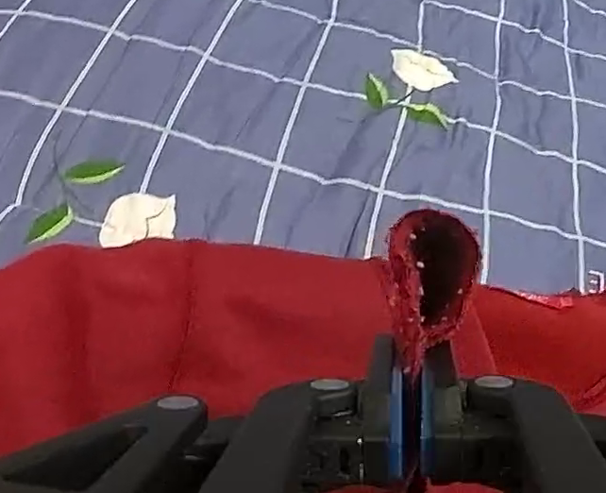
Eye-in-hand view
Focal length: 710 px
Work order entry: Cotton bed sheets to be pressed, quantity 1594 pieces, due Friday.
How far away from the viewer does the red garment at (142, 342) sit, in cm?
about 31.0 cm
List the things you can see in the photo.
A black gripper with blue pads, a piece of red fabric, and a blue cloth with white grid lines and embroidered white flowers with green leaves are in view.
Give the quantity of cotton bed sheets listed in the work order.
The work order lists 1594 pieces.
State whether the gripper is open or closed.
The gripper is closed, pinching a fold of red fabric.
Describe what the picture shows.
A black gripper pinches a fold of red fabric lying on a blue cloth patterned with white grid lines and white flowers.
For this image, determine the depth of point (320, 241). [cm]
about 38.5 cm
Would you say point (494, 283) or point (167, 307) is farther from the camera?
point (494, 283)
